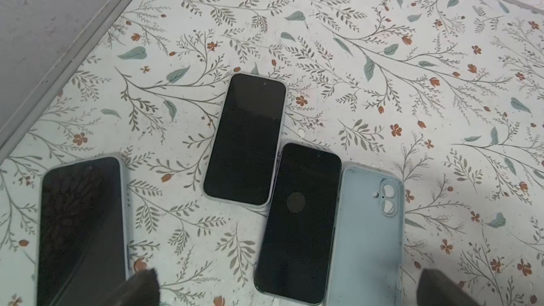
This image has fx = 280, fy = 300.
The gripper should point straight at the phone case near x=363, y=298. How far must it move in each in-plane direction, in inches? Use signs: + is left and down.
[-3.1, 7.2]
